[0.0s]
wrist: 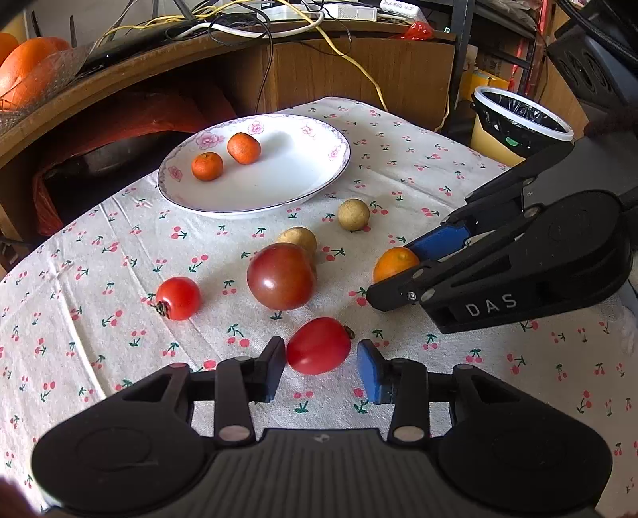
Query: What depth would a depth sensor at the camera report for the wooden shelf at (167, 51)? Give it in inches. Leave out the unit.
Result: 8.7
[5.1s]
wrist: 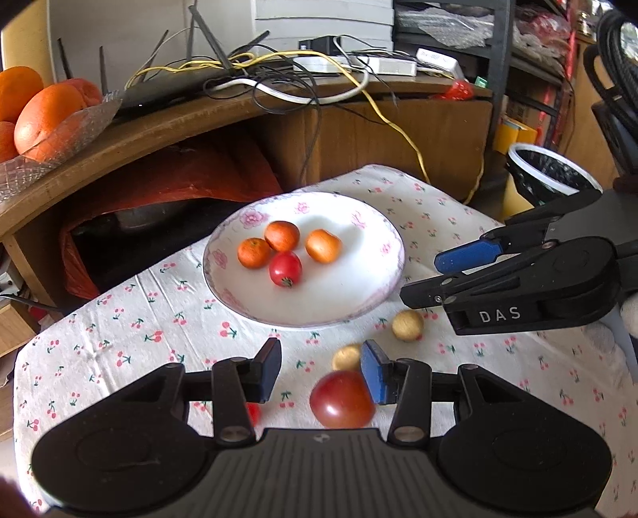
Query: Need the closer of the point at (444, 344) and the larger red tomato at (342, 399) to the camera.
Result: larger red tomato at (342, 399)
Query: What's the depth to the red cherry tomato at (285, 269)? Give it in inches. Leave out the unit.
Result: 9.8
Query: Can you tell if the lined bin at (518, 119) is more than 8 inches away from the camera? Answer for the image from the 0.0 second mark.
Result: yes
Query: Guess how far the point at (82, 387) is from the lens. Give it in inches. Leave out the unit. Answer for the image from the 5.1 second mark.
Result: 7.0
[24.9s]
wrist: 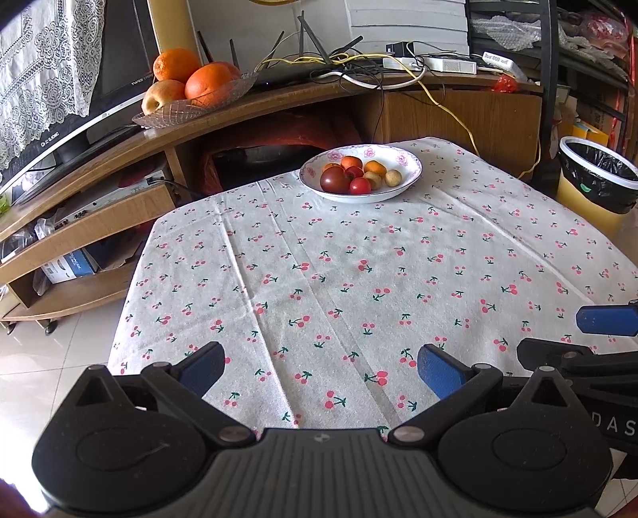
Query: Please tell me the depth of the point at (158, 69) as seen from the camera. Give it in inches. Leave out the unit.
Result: 14.4
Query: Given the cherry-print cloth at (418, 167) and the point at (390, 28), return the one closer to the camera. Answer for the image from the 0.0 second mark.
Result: cherry-print cloth at (418, 167)
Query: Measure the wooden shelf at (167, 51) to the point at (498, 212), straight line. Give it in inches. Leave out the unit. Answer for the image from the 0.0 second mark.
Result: 13.7
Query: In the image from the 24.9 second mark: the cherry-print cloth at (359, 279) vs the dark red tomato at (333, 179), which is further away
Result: dark red tomato
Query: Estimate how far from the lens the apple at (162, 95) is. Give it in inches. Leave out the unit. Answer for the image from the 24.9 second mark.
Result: 14.4
